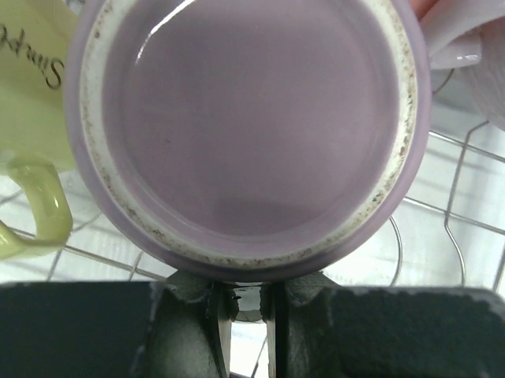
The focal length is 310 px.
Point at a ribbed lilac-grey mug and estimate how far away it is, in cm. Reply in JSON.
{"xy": [248, 134], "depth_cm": 8.1}
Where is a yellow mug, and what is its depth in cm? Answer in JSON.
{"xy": [35, 27], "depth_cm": 9.1}
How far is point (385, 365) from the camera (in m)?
0.029
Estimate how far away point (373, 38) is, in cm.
7.4
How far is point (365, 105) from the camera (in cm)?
7.9
